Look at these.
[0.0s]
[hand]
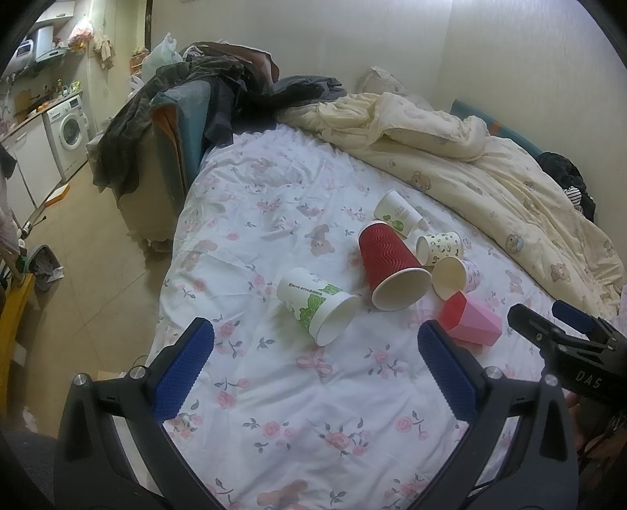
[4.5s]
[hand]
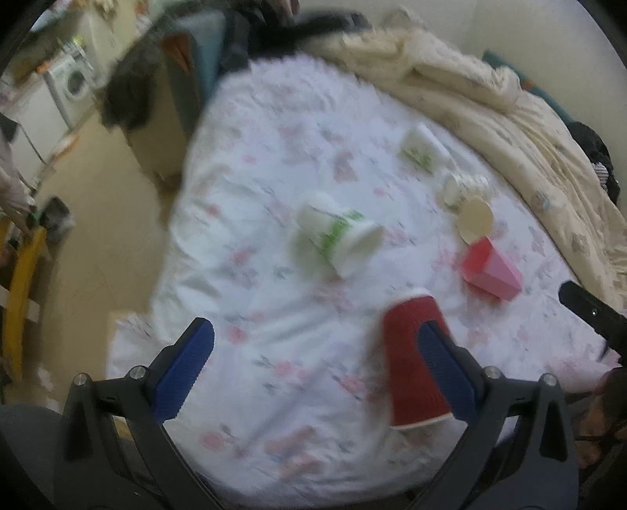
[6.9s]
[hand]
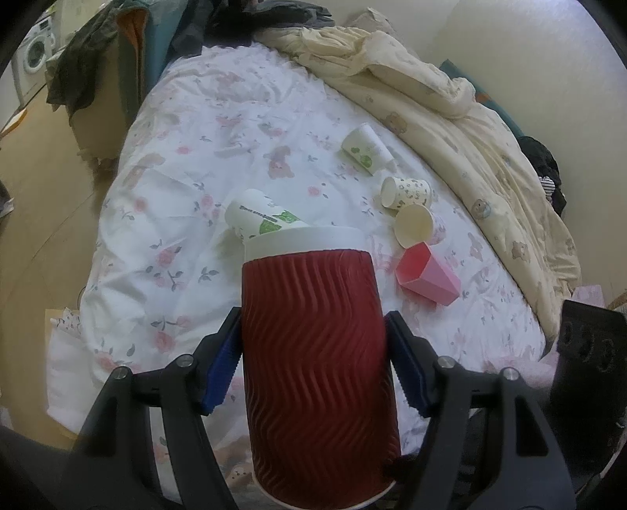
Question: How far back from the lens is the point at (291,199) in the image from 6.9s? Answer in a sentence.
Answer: The estimated depth of the point at (291,199) in the image from 6.9s from the camera is 0.32 meters.

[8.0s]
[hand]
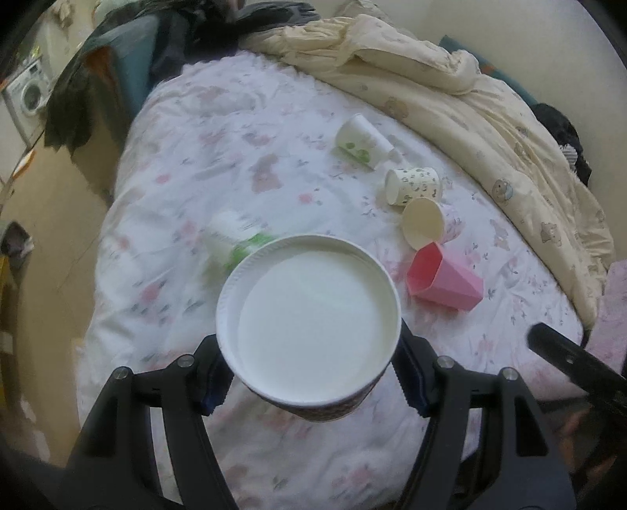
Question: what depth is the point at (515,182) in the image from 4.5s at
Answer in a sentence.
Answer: The z-distance from the camera to the point at (515,182) in the image from 4.5s is 0.38 meters.

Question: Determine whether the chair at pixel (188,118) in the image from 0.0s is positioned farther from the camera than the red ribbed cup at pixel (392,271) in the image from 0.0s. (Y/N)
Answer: Y

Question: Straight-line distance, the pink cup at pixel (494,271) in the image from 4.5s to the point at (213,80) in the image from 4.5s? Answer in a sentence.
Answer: Measured point to point, the pink cup at pixel (494,271) in the image from 4.5s and the point at (213,80) in the image from 4.5s are 0.64 meters apart.

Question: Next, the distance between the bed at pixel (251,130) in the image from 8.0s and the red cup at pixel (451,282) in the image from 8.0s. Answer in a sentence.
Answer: The Euclidean distance from the bed at pixel (251,130) in the image from 8.0s to the red cup at pixel (451,282) in the image from 8.0s measures 0.37 meters.

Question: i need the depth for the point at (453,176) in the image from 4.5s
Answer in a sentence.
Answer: The picture puts the point at (453,176) in the image from 4.5s at a depth of 0.33 meters.

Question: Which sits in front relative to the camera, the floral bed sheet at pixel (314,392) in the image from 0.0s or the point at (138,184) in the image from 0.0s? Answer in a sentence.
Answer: Looking at the floral bed sheet at pixel (314,392) in the image from 0.0s and the point at (138,184) in the image from 0.0s, what sits nearer the lens is the floral bed sheet at pixel (314,392) in the image from 0.0s.

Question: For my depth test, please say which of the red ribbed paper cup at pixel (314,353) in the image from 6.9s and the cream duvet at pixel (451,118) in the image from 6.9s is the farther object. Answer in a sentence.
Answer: Of the red ribbed paper cup at pixel (314,353) in the image from 6.9s and the cream duvet at pixel (451,118) in the image from 6.9s, the one farther from the camera is the cream duvet.

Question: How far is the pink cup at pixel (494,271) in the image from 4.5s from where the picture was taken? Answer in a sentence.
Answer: The scene depth at the pink cup at pixel (494,271) in the image from 4.5s is 0.25 meters.

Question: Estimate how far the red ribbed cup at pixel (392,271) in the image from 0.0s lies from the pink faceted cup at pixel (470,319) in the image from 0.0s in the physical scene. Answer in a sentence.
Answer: Measured point to point, the pink faceted cup at pixel (470,319) in the image from 0.0s and the red ribbed cup at pixel (392,271) in the image from 0.0s are 0.13 meters apart.

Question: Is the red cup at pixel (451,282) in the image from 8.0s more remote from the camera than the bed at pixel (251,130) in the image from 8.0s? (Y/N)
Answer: N

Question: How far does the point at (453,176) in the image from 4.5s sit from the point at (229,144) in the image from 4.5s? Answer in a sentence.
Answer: The 3D distance between the point at (229,144) in the image from 4.5s and the point at (453,176) in the image from 4.5s comes to 0.36 meters.

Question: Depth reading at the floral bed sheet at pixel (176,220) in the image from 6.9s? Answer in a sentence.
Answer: The distance from the camera to the floral bed sheet at pixel (176,220) in the image from 6.9s is 0.23 meters.

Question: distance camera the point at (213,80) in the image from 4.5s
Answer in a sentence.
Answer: Along the camera's viewing axis, the point at (213,80) in the image from 4.5s is 0.41 meters out.

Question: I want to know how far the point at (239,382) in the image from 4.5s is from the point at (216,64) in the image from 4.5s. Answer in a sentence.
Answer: The direct distance between the point at (239,382) in the image from 4.5s and the point at (216,64) in the image from 4.5s works out to 0.64 meters.

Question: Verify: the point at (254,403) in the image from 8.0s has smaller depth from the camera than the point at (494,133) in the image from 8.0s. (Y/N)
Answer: Y

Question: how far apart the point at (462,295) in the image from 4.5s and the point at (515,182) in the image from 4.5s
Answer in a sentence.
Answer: The point at (462,295) in the image from 4.5s and the point at (515,182) in the image from 4.5s sit about 0.34 meters from each other.

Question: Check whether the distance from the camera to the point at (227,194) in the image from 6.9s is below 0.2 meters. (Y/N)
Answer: N

